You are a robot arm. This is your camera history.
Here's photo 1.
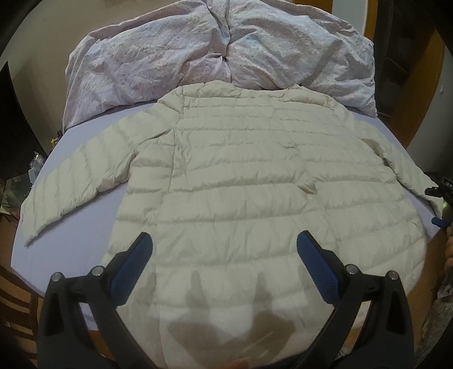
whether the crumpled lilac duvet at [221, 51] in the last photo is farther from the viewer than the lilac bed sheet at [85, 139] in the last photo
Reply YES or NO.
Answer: YES.
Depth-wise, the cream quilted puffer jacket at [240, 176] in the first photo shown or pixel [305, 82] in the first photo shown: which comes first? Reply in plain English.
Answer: Should be the cream quilted puffer jacket at [240, 176] in the first photo shown.
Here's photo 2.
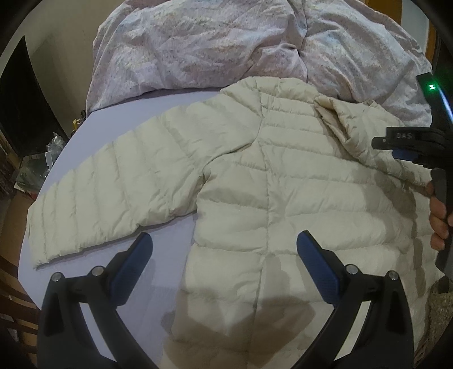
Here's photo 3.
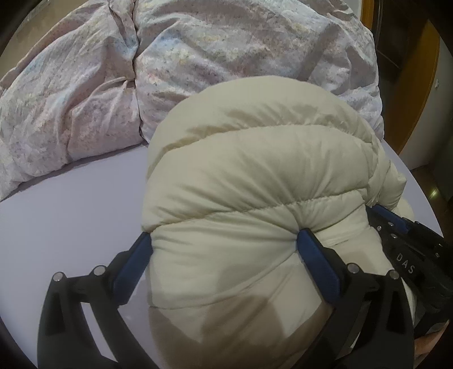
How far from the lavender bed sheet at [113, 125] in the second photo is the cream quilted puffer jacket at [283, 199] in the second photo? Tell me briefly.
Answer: Close to 35.2 centimetres.
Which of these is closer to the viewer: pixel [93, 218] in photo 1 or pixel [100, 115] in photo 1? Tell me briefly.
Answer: Closer: pixel [93, 218] in photo 1
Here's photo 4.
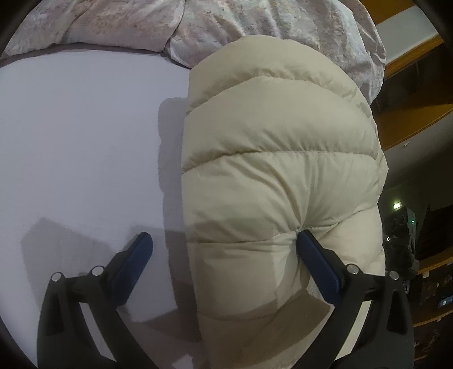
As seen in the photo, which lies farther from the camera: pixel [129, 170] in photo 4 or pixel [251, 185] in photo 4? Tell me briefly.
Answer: Looks like pixel [129, 170] in photo 4.
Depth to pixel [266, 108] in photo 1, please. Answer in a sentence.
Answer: I'd say 35.5 centimetres.
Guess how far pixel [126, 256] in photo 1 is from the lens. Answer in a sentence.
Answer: The depth is 7.5 centimetres.
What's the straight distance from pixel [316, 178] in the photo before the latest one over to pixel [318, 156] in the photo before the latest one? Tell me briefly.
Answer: 1.2 centimetres or so.
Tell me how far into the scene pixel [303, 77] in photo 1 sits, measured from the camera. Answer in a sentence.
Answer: Pixel [303, 77] in photo 1 sits about 40.3 centimetres away.
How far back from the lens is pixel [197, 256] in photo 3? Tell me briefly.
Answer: Somewhere near 8.4 centimetres.
